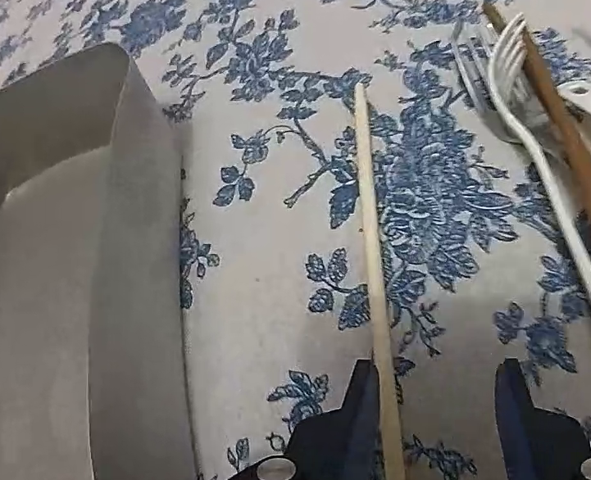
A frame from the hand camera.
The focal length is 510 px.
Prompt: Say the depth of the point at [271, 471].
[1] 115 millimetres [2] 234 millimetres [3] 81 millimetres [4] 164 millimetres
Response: 3

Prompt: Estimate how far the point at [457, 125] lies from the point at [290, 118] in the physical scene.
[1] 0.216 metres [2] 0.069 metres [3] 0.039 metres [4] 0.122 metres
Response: 2

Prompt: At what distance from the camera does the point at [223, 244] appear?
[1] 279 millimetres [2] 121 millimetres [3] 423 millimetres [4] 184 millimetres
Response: 4

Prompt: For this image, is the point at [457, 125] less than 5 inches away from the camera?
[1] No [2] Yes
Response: 1

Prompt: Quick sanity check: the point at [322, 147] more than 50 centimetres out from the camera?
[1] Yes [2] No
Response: 2

